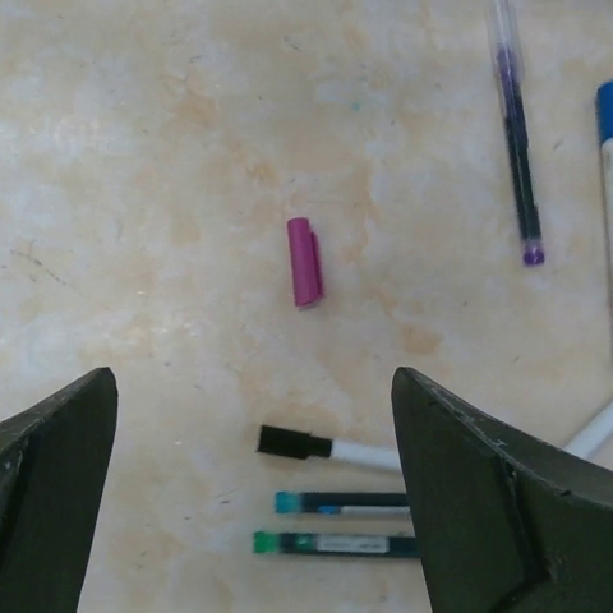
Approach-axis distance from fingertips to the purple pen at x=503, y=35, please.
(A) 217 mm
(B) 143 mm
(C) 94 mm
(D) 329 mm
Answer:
A
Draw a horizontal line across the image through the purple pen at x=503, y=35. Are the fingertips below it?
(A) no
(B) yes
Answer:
B
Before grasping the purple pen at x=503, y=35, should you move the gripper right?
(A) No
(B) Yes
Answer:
B
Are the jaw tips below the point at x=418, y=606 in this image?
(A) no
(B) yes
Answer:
A
